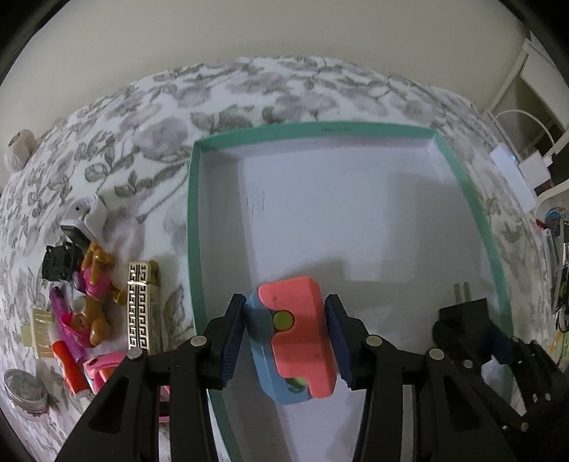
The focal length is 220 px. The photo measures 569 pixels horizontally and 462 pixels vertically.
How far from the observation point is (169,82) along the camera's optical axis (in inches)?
9.05

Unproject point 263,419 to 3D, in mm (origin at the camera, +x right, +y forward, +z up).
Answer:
(-13, 107, -113)

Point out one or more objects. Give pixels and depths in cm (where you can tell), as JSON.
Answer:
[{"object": "grey flower-print bed cover", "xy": [248, 89], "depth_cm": 21.2}, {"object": "round silver tin", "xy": [25, 395]}, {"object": "gold patterned bar", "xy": [141, 313], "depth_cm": 11.6}]

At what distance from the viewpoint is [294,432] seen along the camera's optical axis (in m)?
0.104

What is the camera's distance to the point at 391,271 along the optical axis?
0.142 m

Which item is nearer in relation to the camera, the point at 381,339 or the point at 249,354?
the point at 381,339

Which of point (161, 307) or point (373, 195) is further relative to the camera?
point (373, 195)

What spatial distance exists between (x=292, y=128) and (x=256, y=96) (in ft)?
0.333

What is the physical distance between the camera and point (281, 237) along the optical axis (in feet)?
0.487

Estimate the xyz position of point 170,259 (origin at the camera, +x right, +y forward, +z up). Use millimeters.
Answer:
(-83, 144, -11)

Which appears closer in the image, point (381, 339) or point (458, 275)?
point (381, 339)

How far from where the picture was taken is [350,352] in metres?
0.071

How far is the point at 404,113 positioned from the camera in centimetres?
21.0

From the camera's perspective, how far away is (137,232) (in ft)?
0.493

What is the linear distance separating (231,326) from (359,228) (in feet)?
0.364

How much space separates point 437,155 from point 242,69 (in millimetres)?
274

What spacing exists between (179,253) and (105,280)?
0.215 ft

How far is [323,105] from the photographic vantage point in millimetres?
202
